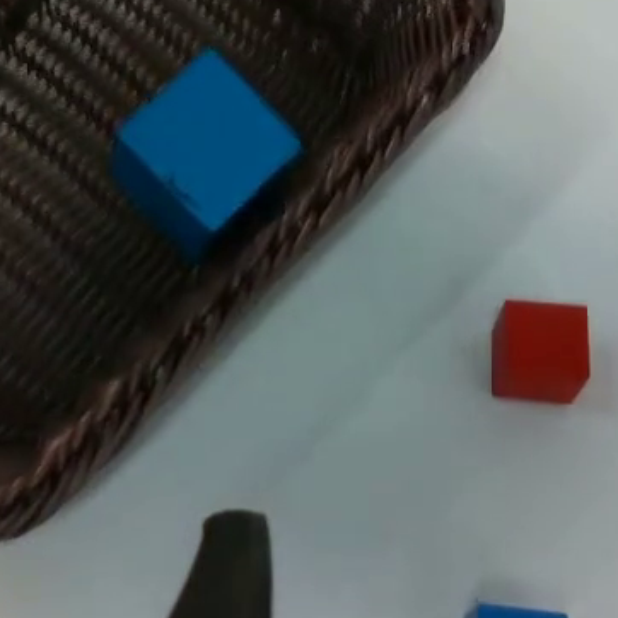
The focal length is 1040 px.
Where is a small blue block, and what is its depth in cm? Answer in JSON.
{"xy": [207, 145], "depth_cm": 37.7}
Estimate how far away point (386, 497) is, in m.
0.382
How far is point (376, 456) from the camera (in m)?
0.389
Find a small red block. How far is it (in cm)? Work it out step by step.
Position in the image: (540, 338)
Opposite edges: (537, 400), (544, 303)
Span in the image = sqrt((544 - 537)**2 + (400 - 303)**2) = 97 px
Real span ~ 3.7 cm
Distance from the camera = focal length * real span / span in the image = 1040 * 3.7 / 97 = 39.7 cm
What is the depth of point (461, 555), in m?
0.372
